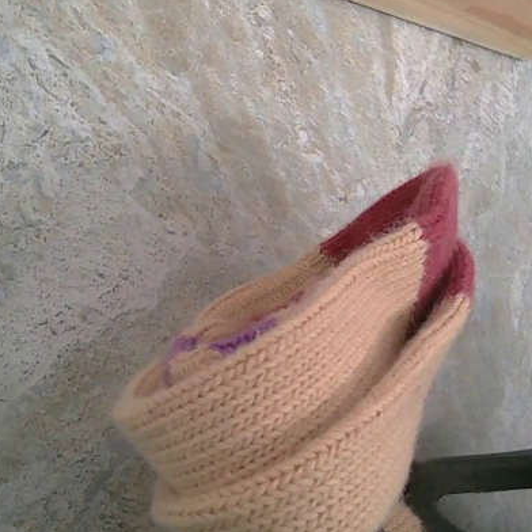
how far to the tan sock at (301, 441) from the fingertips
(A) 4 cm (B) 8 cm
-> A
